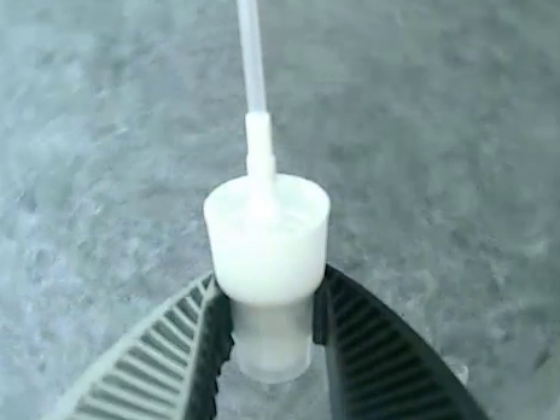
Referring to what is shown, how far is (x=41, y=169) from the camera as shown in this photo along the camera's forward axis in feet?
0.648

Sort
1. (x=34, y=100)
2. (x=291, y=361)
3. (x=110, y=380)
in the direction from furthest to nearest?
(x=34, y=100) → (x=291, y=361) → (x=110, y=380)

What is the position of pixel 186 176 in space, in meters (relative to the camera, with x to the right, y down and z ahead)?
(-0.034, -0.012, 0.199)

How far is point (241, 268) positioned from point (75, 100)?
0.114 m

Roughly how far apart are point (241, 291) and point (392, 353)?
0.036 meters

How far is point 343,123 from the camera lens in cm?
19.9

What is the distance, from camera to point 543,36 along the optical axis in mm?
199

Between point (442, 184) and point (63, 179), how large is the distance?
13.8 cm

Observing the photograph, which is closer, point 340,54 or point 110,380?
point 110,380

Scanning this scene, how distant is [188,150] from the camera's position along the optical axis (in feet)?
0.651

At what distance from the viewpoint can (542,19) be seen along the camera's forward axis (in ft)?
0.652

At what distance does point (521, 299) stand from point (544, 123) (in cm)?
6.8

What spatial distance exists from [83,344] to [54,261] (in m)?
0.033

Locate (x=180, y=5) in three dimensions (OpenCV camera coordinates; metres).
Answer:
(-0.035, -0.072, 0.195)

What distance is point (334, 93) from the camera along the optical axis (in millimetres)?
198

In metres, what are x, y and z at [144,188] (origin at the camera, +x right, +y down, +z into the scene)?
(-0.049, -0.008, 0.199)

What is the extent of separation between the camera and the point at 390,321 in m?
0.111

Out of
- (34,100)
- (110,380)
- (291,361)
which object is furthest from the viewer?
(34,100)

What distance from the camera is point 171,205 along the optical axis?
20.0 centimetres

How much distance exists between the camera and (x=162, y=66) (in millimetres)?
196

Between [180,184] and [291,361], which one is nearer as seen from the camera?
[291,361]

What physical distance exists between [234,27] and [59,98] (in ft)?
0.217

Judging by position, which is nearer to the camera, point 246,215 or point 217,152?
point 246,215
